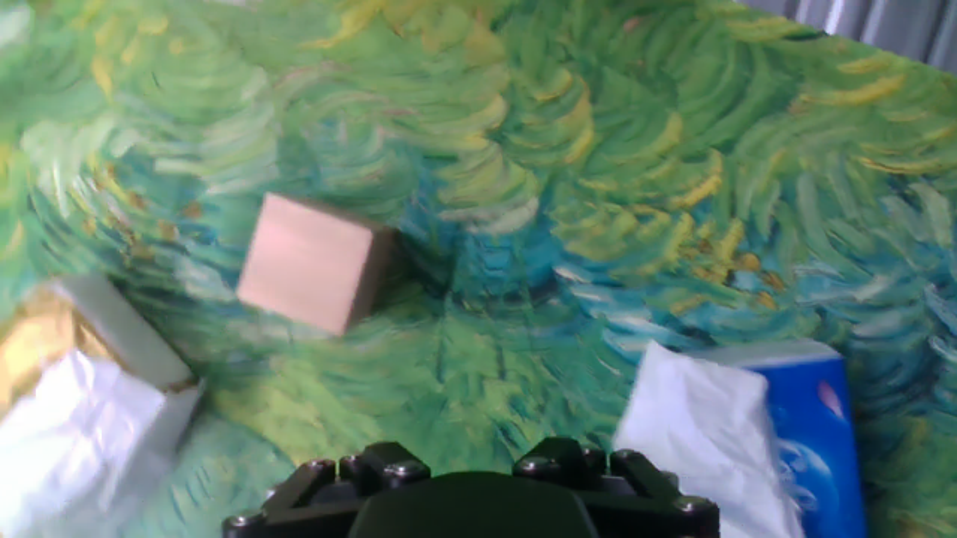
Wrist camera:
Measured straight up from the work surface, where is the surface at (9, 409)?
About 5.7cm
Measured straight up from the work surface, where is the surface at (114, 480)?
About 4.1cm
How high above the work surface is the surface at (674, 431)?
About 4.7cm
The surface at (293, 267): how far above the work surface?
About 5.7cm
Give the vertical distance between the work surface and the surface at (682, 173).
About 0.0cm
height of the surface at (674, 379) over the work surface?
About 4.4cm
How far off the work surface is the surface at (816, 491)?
About 4.6cm
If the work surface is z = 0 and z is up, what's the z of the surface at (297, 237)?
About 5.7cm
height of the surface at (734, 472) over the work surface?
About 5.4cm
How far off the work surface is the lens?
About 40.6cm
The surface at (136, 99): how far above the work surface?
About 0.0cm
